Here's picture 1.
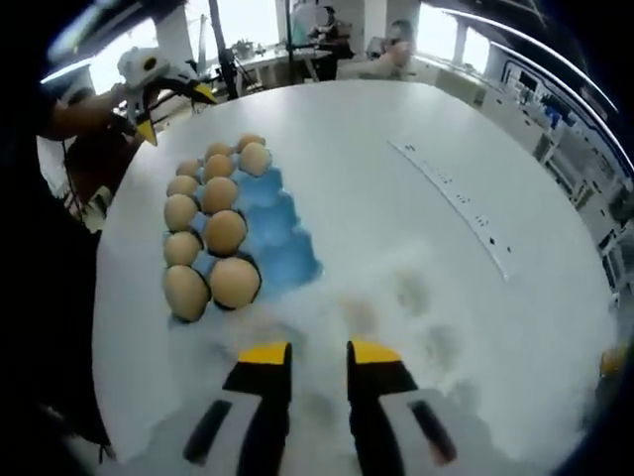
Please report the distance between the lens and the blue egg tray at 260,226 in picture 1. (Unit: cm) 18.2
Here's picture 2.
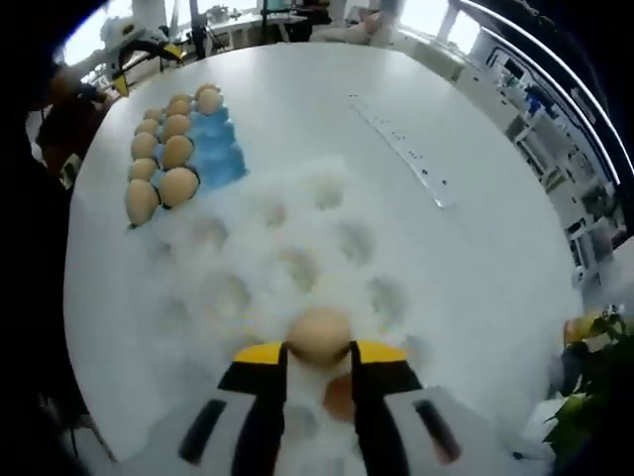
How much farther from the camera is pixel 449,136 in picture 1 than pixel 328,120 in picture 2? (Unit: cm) 8.6
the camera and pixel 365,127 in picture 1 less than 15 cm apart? No.
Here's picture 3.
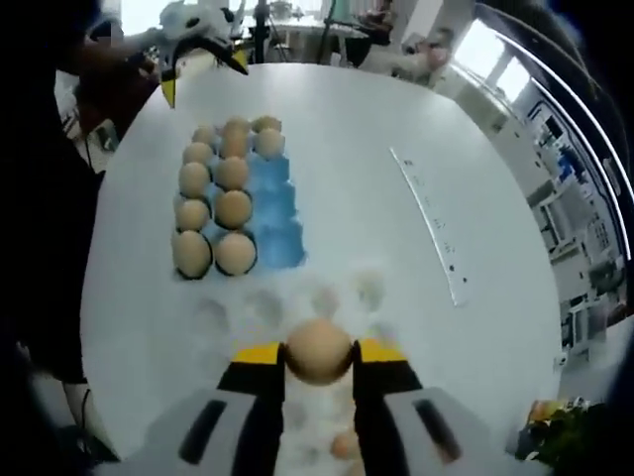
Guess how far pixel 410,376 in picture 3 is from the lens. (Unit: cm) 6.4
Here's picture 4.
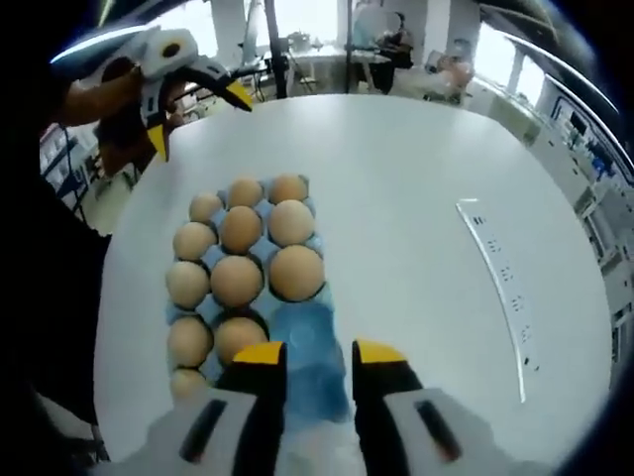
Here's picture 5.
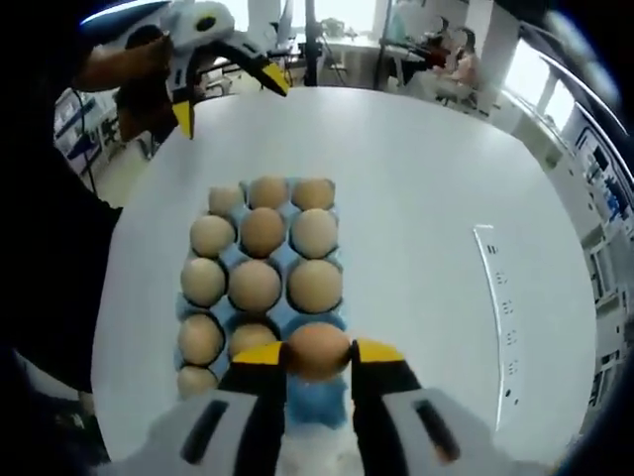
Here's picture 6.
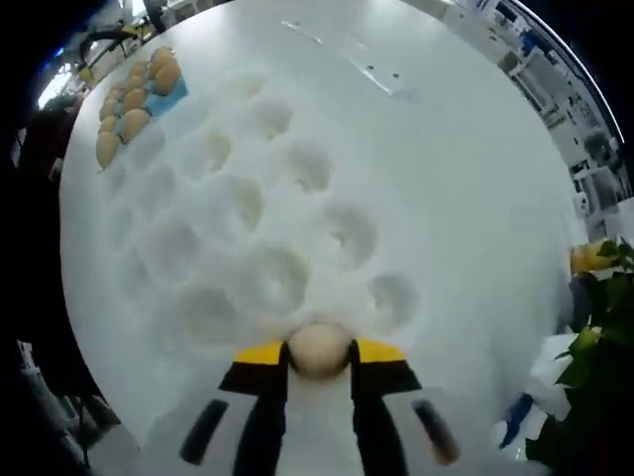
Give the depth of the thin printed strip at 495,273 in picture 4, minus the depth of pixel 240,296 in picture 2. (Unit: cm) 4.8
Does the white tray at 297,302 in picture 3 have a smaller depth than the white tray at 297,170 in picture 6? No.
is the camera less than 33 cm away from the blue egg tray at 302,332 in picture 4 Yes.
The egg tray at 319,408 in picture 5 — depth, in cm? 12.0
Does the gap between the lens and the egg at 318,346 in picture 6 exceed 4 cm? Yes.
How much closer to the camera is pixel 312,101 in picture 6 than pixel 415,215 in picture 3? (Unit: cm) 11.8
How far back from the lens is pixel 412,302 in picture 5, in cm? 18.4
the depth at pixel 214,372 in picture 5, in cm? 12.0
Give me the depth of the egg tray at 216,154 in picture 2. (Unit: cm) 18.4
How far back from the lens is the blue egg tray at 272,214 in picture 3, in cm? 21.7
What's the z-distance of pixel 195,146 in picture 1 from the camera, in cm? 33.0
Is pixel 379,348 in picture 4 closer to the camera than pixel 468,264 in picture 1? Yes.
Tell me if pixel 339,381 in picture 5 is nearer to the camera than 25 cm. Yes.
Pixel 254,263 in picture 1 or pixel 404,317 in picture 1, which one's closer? pixel 404,317 in picture 1
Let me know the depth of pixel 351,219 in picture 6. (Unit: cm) 15.4
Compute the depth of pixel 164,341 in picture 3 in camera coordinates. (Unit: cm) 15.8
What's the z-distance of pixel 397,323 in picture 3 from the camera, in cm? 21.7
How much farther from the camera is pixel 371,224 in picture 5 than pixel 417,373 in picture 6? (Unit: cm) 8.5
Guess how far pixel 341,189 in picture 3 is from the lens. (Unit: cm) 27.6
